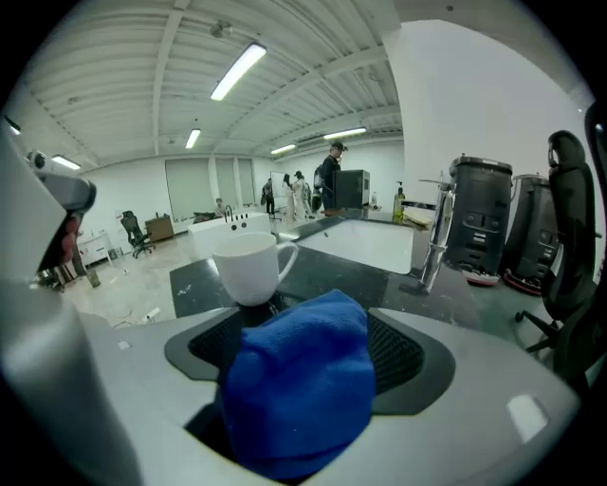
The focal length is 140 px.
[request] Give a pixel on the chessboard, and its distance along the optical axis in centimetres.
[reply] I can't tell, because I don't see any chessboard.
